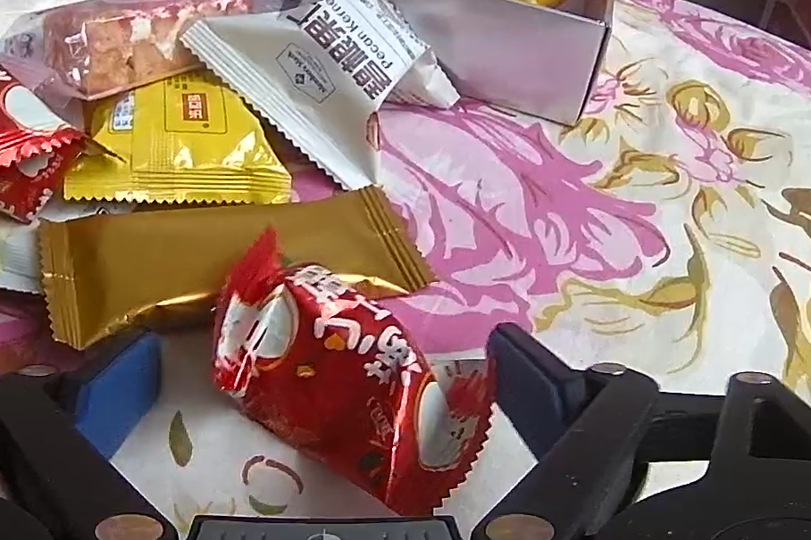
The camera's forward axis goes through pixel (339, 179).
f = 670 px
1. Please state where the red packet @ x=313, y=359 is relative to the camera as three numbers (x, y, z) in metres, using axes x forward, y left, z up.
(0.121, 0.003, -0.034)
